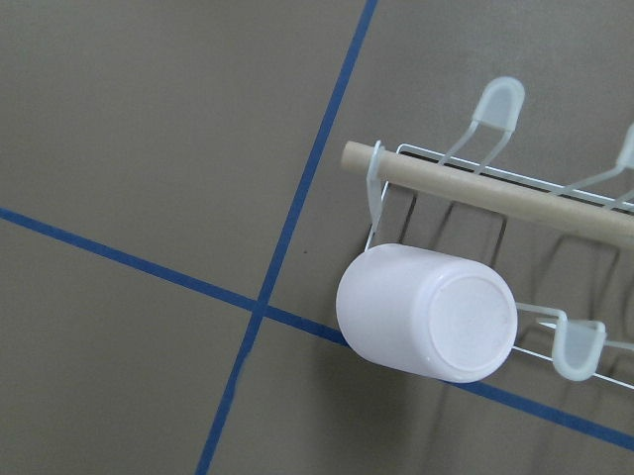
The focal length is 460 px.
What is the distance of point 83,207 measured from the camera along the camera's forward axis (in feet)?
1.38

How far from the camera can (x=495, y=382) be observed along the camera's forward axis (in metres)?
0.35

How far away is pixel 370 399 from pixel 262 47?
320mm

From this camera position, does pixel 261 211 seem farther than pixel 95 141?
No

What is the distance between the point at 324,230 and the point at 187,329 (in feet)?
0.47

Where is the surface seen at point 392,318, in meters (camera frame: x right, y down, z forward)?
(0.036, 0.040, 0.220)

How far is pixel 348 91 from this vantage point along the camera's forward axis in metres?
0.40

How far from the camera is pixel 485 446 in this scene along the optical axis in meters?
0.34

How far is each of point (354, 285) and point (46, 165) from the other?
0.34 m

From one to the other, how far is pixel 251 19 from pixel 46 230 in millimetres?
272

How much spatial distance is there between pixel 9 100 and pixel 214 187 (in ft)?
0.77

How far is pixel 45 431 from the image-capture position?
0.40 meters

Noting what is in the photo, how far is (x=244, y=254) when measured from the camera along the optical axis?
0.39 metres

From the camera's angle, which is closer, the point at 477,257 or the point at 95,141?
the point at 477,257

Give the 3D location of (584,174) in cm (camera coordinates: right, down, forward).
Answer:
(21.0, -4.8, 36.0)

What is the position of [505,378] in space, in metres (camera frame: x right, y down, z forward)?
(0.142, 0.108, 0.347)

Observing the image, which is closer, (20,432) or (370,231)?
(370,231)

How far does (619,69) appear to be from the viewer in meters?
0.37

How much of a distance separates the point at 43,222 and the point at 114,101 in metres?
0.13

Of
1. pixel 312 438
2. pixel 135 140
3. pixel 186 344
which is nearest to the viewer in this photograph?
pixel 312 438

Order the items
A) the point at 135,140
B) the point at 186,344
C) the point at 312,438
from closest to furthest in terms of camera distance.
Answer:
the point at 312,438 < the point at 186,344 < the point at 135,140

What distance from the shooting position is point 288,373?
372 millimetres

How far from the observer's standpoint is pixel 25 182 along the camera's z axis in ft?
1.42
